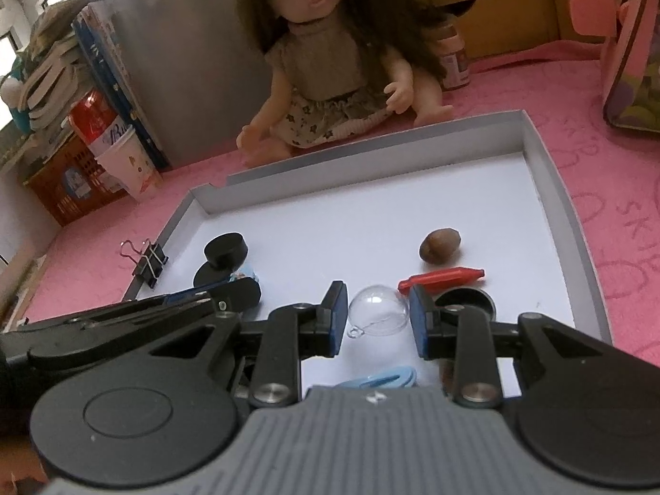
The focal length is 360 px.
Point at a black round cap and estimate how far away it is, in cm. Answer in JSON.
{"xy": [226, 251], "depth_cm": 24.7}
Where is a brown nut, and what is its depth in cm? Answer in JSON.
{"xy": [441, 244], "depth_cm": 19.1}
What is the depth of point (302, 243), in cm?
24.9
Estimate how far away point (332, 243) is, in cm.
23.9
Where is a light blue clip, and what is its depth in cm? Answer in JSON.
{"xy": [398, 378], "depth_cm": 14.7}
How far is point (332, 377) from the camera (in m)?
0.167
